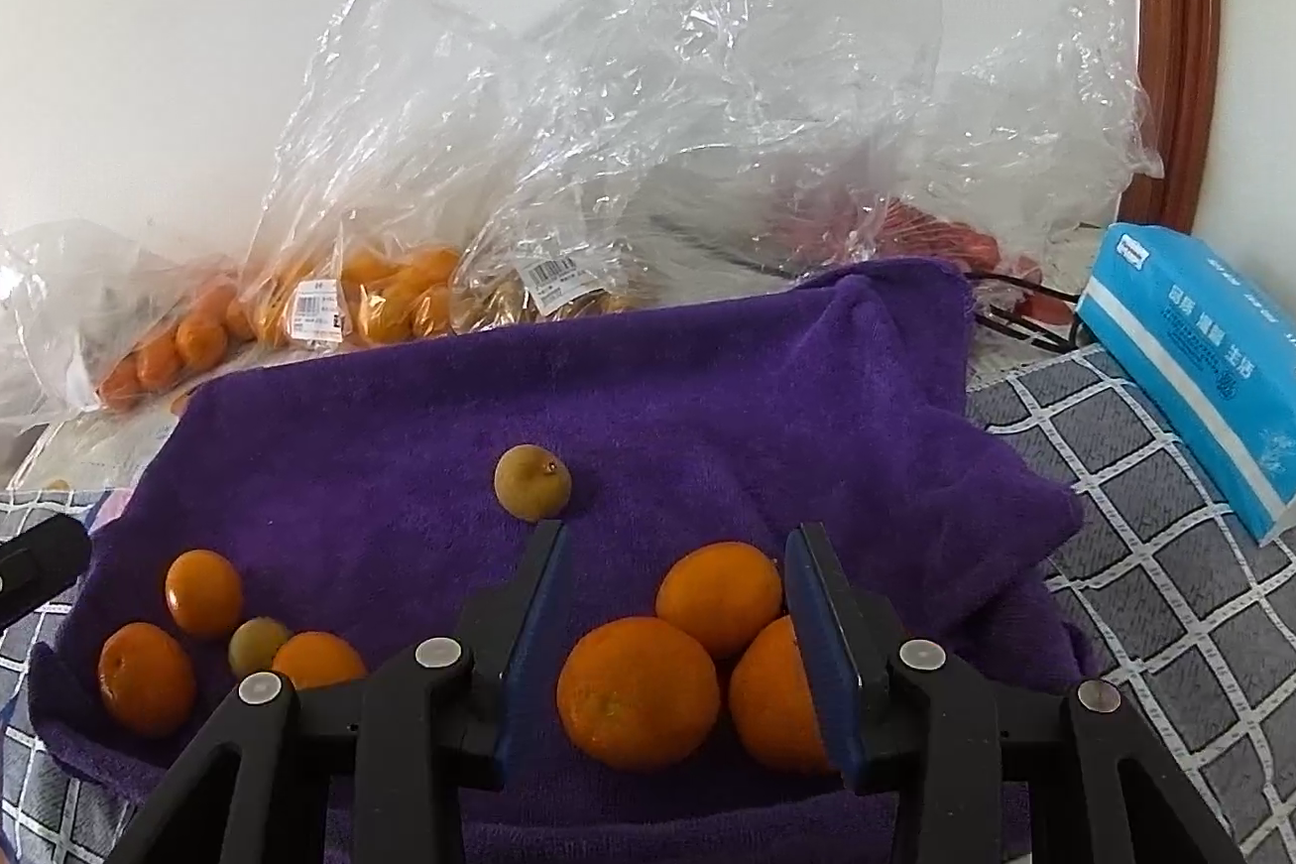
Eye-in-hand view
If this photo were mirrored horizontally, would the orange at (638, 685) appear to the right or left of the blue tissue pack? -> right
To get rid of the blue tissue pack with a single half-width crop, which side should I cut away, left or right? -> right
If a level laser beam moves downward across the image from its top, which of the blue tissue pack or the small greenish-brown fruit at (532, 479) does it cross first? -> the blue tissue pack
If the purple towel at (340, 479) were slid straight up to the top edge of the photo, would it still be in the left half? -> yes
